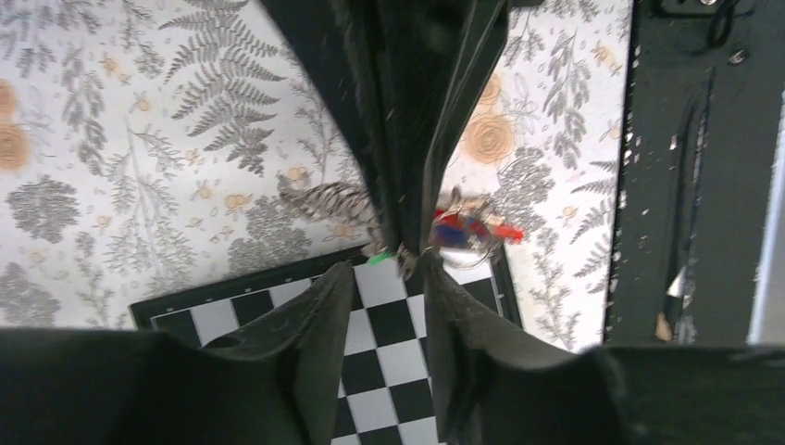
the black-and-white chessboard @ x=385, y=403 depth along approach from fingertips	2.0 centimetres
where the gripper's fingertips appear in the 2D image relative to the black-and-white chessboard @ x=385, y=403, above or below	above
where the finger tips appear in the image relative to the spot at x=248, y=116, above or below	below
